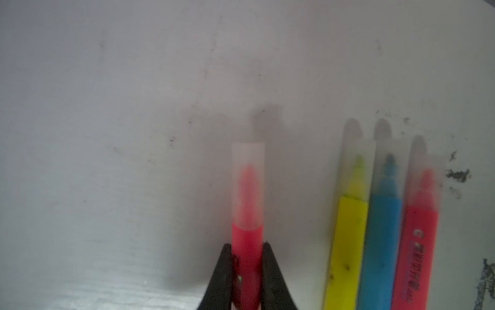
### To reach the translucent pen cap at (358, 154) from the image centre, should the gripper move towards or away from the image's right edge?
A. towards B. away from
A. towards

### If the camera had to face the translucent pen cap at (358, 154) squarely, which way would it rotate, left or right?
A. right B. left
A. right

